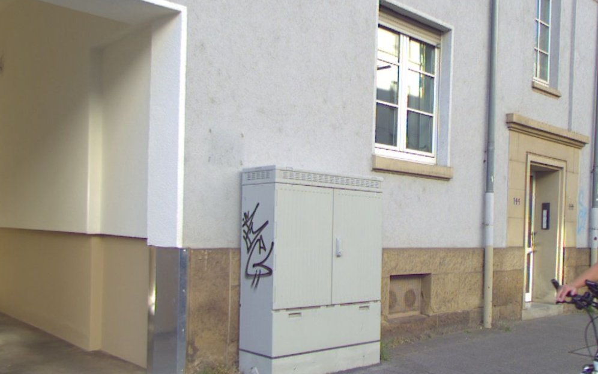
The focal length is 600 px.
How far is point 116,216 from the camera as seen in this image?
6.06m

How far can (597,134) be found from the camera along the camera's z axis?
1068 centimetres

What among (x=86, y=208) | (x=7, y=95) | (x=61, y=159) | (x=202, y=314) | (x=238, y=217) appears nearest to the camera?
(x=202, y=314)

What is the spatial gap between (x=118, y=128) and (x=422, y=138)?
4.05 m

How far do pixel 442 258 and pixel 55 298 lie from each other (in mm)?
4766

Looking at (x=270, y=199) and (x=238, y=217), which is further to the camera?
(x=238, y=217)

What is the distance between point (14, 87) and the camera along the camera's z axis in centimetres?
829

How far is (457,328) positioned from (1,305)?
6513 mm

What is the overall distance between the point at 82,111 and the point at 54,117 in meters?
0.84

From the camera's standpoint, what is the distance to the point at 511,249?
8.61m

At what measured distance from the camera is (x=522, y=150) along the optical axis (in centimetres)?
892

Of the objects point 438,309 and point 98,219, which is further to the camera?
point 438,309

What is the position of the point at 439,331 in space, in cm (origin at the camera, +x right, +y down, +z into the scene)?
(179, 177, 742)

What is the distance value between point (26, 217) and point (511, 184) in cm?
670

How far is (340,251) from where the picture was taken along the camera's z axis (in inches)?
219

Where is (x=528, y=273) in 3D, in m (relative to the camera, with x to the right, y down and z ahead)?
(3.55, 1.29, 9.00)

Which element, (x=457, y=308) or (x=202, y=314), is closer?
(x=202, y=314)

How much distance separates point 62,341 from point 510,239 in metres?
6.20

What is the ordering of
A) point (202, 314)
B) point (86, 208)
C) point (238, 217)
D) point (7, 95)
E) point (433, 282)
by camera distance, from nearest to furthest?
1. point (202, 314)
2. point (238, 217)
3. point (86, 208)
4. point (433, 282)
5. point (7, 95)

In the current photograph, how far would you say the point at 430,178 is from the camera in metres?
7.44

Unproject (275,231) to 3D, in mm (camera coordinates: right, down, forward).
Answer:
(-188, 372, 5083)

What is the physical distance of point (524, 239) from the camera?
8899mm

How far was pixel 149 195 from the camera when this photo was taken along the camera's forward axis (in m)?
5.38
